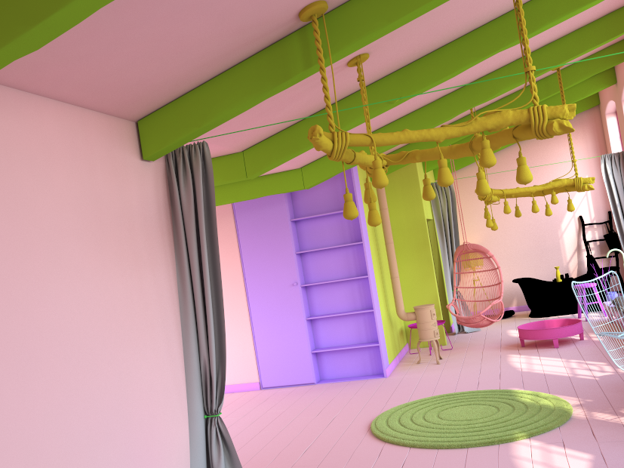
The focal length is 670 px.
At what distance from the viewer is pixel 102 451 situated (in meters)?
3.76

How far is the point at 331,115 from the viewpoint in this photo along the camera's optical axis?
4.14 m

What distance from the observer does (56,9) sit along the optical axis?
2.54 meters

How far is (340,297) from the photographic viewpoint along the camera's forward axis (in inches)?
375

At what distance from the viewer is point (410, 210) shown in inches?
441

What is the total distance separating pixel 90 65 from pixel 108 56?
114mm

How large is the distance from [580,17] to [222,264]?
5590 mm

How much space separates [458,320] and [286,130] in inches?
203

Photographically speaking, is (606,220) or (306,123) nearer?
(306,123)

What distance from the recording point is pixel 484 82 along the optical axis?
797cm

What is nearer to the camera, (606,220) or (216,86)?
(216,86)

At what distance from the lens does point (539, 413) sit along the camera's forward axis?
6.23 metres

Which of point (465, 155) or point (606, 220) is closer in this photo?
point (465, 155)

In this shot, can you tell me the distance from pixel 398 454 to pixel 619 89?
8.18 metres

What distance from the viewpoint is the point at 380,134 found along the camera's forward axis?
13.5 feet

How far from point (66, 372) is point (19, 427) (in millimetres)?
449

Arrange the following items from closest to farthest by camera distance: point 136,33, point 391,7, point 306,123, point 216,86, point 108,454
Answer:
point 136,33 → point 108,454 → point 391,7 → point 216,86 → point 306,123

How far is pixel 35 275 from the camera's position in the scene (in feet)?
11.3

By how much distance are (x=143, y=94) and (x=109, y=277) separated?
1.21 meters

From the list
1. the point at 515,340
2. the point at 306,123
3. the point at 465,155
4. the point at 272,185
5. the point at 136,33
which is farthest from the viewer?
the point at 515,340

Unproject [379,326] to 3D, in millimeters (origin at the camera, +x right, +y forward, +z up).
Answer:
(918, 9212, -1267)

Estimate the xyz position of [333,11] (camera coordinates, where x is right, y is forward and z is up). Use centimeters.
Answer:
(14, 430, 142)

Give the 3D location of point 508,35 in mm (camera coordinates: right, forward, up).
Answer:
(1720, 5953, 1746)
